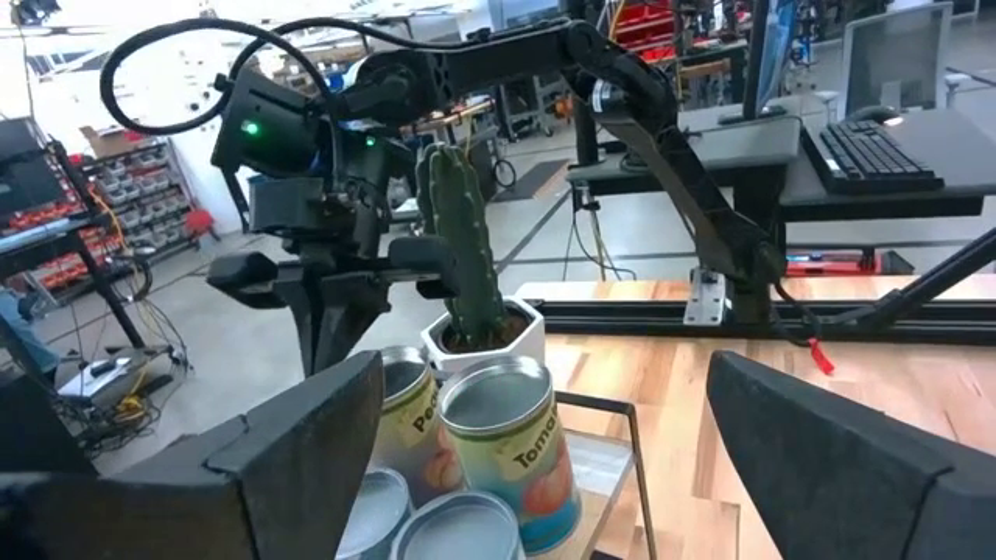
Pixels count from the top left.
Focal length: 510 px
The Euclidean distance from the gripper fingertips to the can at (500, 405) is 17.4 centimetres.
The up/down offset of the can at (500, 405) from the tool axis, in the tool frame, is 10.1 centimetres down.
